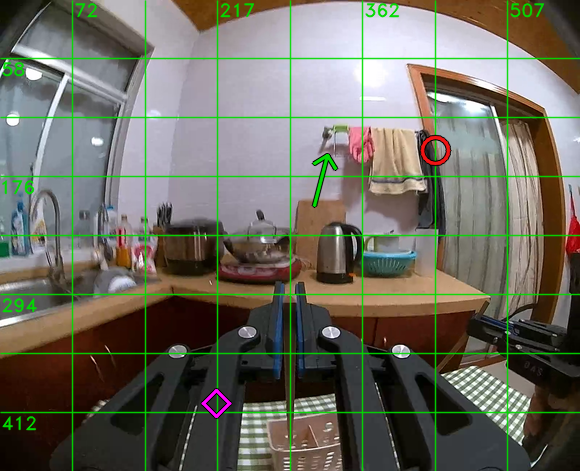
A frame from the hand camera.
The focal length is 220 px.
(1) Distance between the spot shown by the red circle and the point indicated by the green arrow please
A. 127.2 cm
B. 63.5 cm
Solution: B
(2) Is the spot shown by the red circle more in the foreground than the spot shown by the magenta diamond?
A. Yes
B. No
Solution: B
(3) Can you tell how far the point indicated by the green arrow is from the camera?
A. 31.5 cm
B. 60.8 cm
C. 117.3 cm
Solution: C
